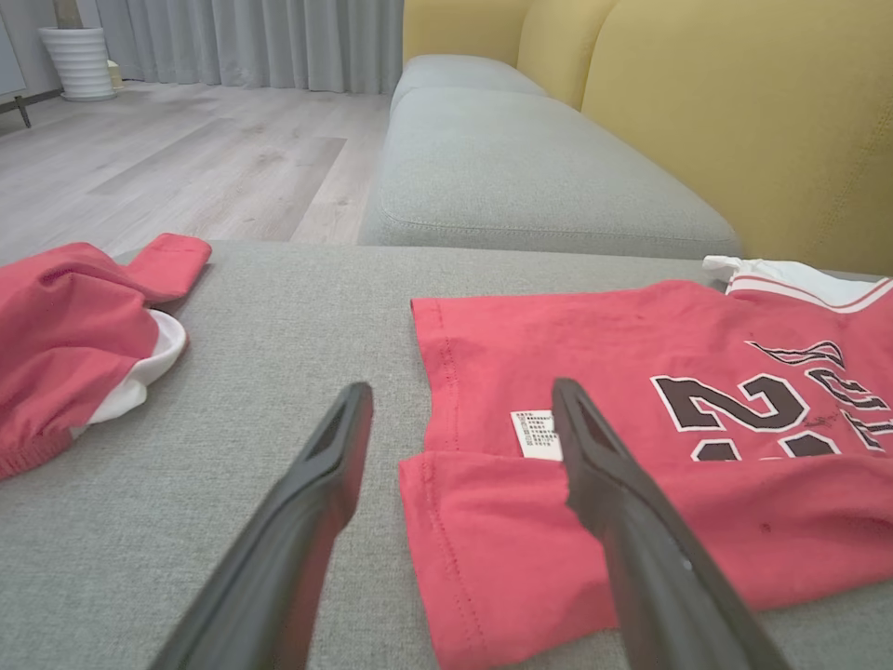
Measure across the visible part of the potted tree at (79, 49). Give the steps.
Real size: about 30.0 cm
Endpoints: (52, 60), (103, 41)
Size in pixels = sqrt((103 - 52)^2 + (60 - 41)^2) = 54 px
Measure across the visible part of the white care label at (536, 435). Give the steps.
Real size: about 2.6 cm
Endpoints: (530, 410), (542, 458)
Size in pixels = sqrt((542 - 530)^2 + (458 - 410)^2) = 49 px
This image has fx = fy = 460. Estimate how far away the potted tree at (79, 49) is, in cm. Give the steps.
Depth = focal length * real size / size in pixels = 460 * 30.0 / 54 = 255.6 cm
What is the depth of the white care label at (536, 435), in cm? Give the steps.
Depth = focal length * real size / size in pixels = 460 * 2.6 / 49 = 24.4 cm
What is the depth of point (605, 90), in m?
1.277
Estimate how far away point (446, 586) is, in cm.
17.0
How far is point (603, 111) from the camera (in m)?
1.281
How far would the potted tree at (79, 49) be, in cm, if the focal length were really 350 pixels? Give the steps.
Depth = focal length * real size / size in pixels = 350 * 30.0 / 54 = 194.4 cm
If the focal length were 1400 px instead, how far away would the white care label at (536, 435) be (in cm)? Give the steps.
Depth = focal length * real size / size in pixels = 1400 * 2.6 / 49 = 74.3 cm
